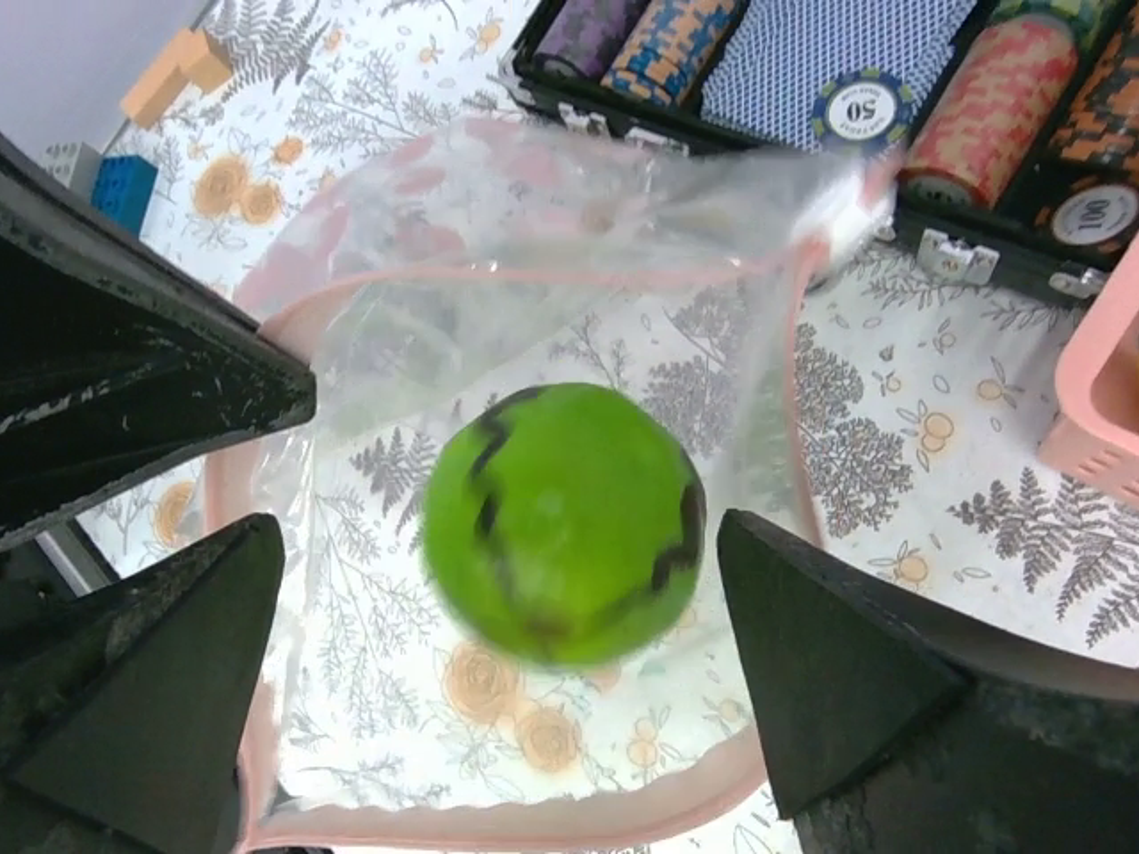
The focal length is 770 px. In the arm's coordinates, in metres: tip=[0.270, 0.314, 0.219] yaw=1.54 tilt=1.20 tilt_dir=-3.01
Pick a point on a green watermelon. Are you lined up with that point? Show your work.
Green watermelon: at (565, 527)
Where the gripper would land if it went straight down: (556, 553)
Gap right in the image ≈ 0.003 m
Gap up in the image ≈ 0.005 m
Image right, in the arm's axes = (cos(yaw), sin(yaw)) = (cos(1.54), sin(1.54)) = (0.031, 1.000)
Image up, in the arm's axes = (-sin(yaw), cos(yaw)) = (-1.000, 0.031)
Move = gap right × image right + gap up × image up = 0.003 × (0.031, 1.000) + 0.005 × (-1.000, 0.031) = (-0.005, 0.003) m
Target = tip + move = (0.270, 0.314) + (-0.005, 0.003) = (0.265, 0.317) m
Distance to move = √((-0.005)² + 0.003²) = 0.006 m
Lined up (within 0.02 m)? 0.006 < 0.02, so yes
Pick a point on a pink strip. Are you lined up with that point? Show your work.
Pink strip: at (524, 819)
Where the gripper would land if it went straight down: (556, 553)
Gap right in the image ≈ -0.078 m
Gap up in the image ≈ -0.091 m
Image right, in the arm's axes = (cos(yaw), sin(yaw)) = (cos(1.54), sin(1.54)) = (0.031, 1.000)
Image up, in the arm's axes = (-sin(yaw), cos(yaw)) = (-1.000, 0.031)
Move = gap right × image right + gap up × image up = -0.078 × (0.031, 1.000) + (-0.091) × (-1.000, 0.031) = (0.089, -0.081) m
Target = tip + move = (0.270, 0.314) + (0.089, -0.081) = (0.359, 0.233) m
Distance to move = √(0.089² + (-0.081)²) = 0.120 m
Lined up (within 0.02 m)? 0.120 ≥ 0.02, so no
